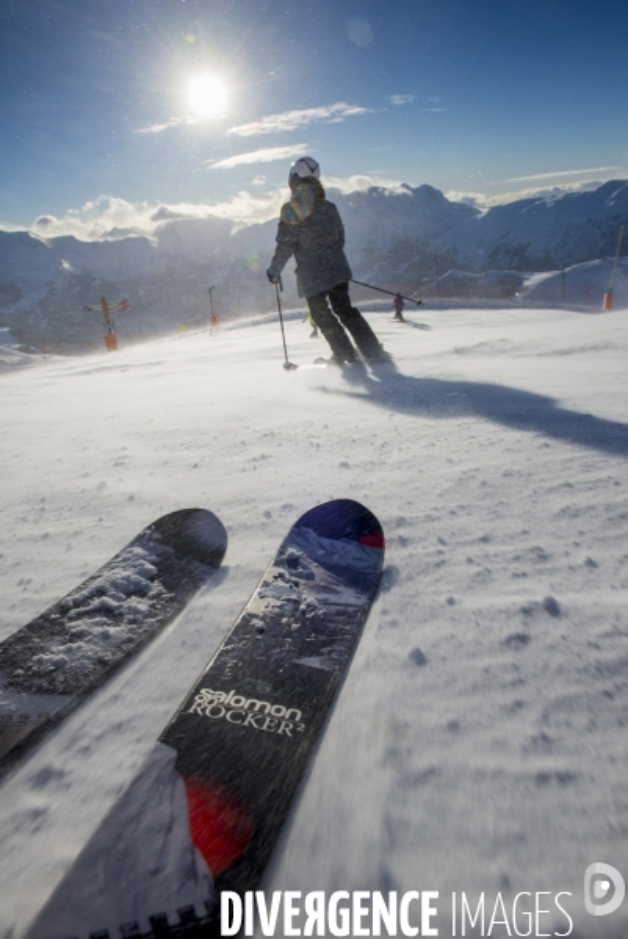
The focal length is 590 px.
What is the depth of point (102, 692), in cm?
163.5
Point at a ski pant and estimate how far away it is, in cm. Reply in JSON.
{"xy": [342, 321], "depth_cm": 491.2}
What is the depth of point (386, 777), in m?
1.398
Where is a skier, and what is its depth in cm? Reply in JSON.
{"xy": [321, 265], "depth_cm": 464.8}
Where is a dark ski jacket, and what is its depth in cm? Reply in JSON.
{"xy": [312, 241], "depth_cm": 456.9}
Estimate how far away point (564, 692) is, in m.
1.503
